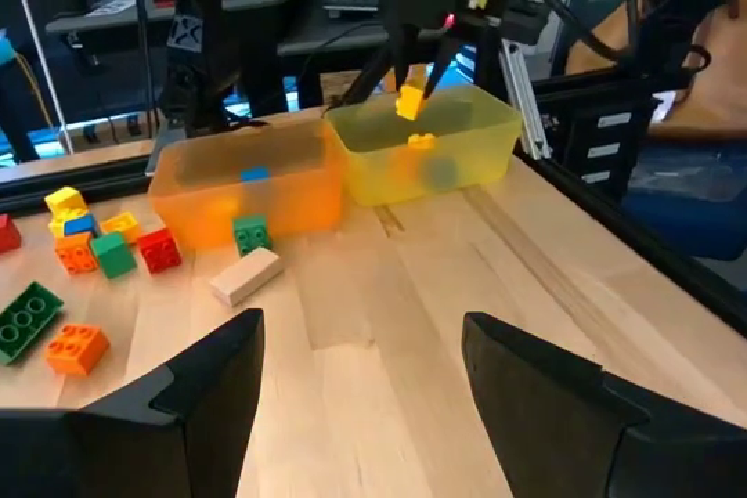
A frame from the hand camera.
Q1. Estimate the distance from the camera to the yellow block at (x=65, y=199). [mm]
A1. 514

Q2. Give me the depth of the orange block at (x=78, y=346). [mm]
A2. 333

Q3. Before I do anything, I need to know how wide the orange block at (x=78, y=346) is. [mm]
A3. 37

